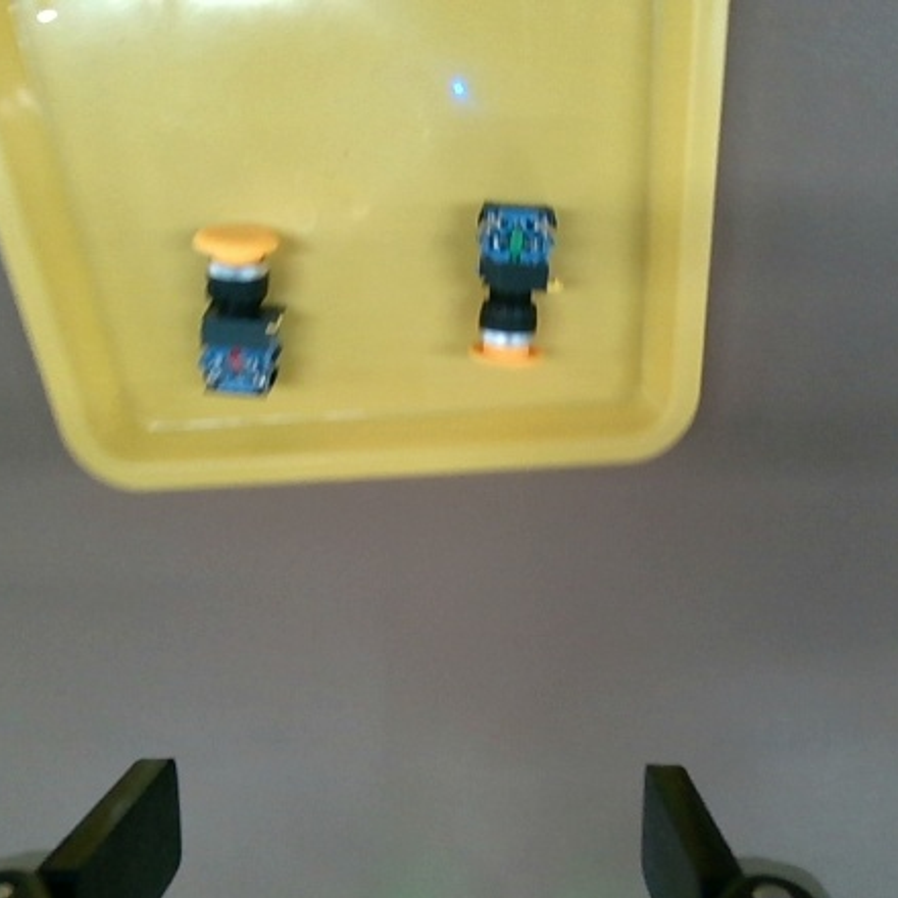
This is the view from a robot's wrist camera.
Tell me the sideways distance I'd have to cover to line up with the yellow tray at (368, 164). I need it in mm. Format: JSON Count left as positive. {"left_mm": 37}
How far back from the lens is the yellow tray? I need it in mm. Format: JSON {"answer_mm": 379}
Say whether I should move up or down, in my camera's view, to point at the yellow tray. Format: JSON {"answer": "up"}
